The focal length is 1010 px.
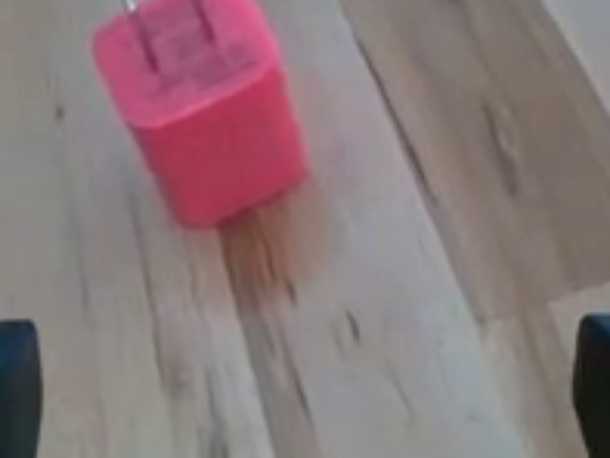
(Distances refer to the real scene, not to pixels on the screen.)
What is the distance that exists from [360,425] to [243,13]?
0.273 ft

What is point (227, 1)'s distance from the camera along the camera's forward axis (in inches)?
7.90

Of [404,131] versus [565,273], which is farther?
[404,131]

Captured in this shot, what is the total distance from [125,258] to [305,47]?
0.069 m

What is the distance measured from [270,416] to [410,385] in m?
0.027

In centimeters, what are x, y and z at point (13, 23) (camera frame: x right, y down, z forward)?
(-8.0, -5.6, 26.7)

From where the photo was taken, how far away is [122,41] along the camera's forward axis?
0.201 m

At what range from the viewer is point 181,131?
0.192 m

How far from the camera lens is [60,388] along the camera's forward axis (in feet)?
0.672

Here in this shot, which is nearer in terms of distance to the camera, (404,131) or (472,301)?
(472,301)

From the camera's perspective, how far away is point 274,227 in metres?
0.218

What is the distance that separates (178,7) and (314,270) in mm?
61

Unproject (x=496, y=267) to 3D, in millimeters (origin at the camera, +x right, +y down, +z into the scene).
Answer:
(38, 7, 204)

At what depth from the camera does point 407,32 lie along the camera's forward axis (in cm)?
24.1

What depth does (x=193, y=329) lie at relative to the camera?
0.680 feet

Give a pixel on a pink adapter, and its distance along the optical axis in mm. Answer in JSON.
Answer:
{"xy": [209, 97], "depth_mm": 190}

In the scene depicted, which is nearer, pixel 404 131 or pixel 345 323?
pixel 345 323

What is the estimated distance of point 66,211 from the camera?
0.752 ft
